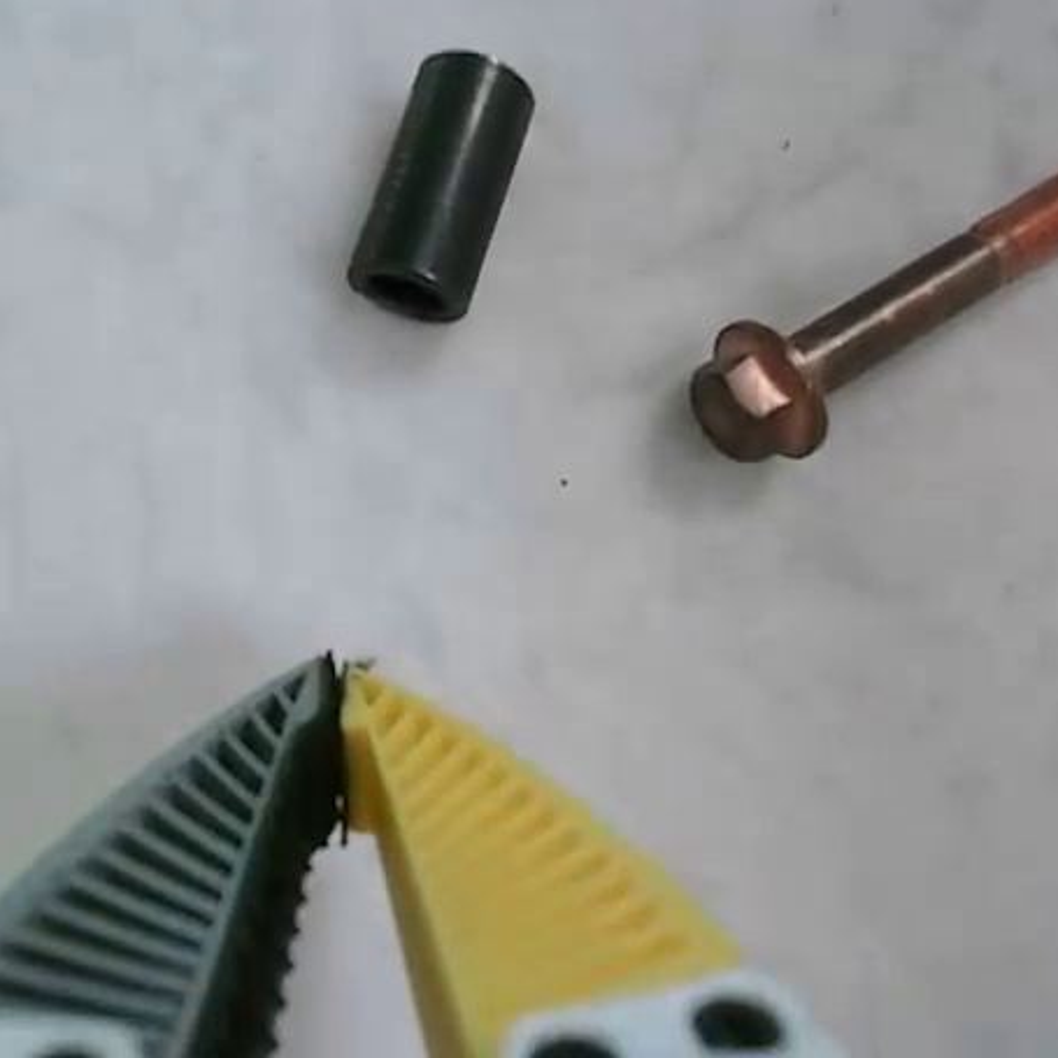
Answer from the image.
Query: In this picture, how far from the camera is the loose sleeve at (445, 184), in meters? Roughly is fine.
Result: 0.14 meters
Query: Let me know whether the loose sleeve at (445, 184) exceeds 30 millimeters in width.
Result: Nope
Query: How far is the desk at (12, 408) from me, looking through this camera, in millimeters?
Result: 152 millimeters
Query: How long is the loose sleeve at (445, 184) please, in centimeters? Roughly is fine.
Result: 4 centimeters
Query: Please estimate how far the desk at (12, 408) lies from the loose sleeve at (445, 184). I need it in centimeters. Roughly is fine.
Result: 7 centimeters
